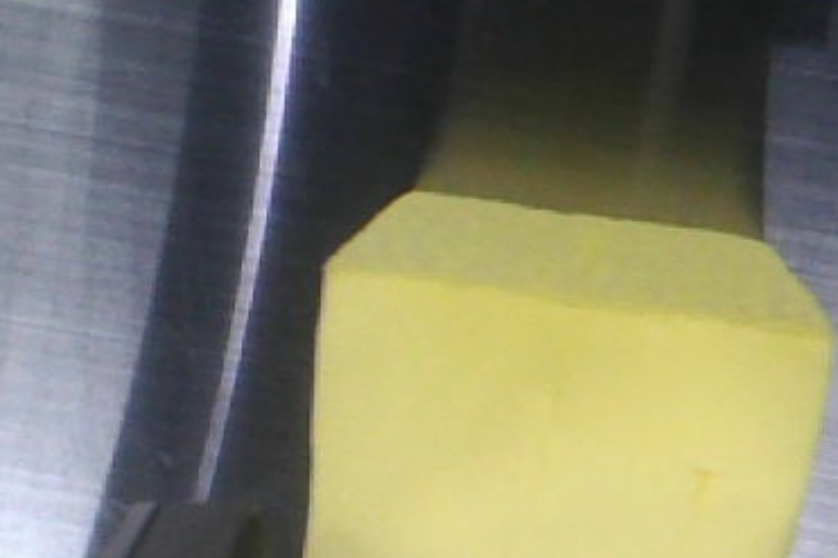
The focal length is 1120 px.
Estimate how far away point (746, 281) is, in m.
0.144
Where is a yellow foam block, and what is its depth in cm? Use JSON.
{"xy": [570, 403], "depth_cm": 12.5}
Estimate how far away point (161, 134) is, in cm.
17.7
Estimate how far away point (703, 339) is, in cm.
12.4
